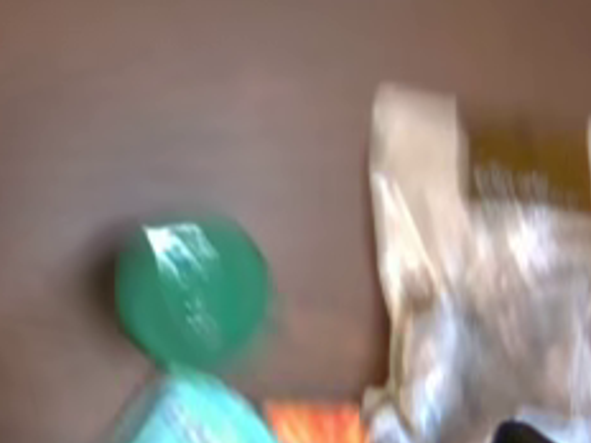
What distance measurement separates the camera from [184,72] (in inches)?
17.19

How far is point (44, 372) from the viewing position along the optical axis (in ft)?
1.320

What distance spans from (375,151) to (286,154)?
0.050 m

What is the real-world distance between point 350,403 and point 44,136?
0.212 metres

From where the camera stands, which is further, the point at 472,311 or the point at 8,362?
the point at 472,311

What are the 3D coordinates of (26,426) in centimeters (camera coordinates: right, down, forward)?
(-13.3, 10.3, 39.8)

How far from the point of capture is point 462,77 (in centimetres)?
48.8

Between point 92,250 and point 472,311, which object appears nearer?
point 92,250

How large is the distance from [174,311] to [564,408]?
0.219m

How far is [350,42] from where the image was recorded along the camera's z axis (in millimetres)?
468

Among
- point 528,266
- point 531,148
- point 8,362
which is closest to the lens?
point 8,362

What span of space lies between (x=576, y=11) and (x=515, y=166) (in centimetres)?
11.0

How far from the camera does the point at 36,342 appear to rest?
402mm

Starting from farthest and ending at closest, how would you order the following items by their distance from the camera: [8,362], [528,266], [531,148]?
[531,148] > [528,266] > [8,362]

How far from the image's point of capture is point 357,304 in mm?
458

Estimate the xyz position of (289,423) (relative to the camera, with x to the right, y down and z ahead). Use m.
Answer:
(-0.005, 0.099, 0.418)

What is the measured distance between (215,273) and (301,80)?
0.504ft

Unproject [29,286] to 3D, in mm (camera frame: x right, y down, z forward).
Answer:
(-134, 33, 403)

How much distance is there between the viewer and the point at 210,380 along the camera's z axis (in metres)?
0.416

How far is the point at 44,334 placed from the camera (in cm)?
40.4

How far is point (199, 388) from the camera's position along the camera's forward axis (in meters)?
0.405
